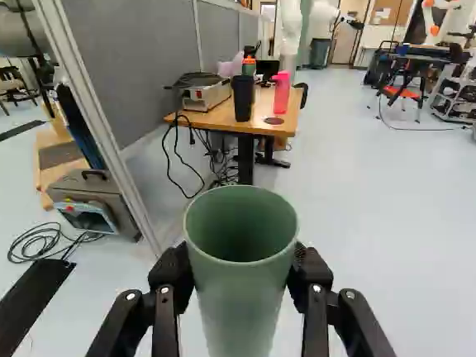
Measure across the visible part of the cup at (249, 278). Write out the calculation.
Real size: about 5.8 cm
Opposite edges: (197, 289), (288, 271)
Apparent size = sqrt((288 - 197)^2 + (289 - 271)^2) = 93 px
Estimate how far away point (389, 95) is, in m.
3.097
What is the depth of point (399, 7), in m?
5.795
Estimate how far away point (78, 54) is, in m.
0.546
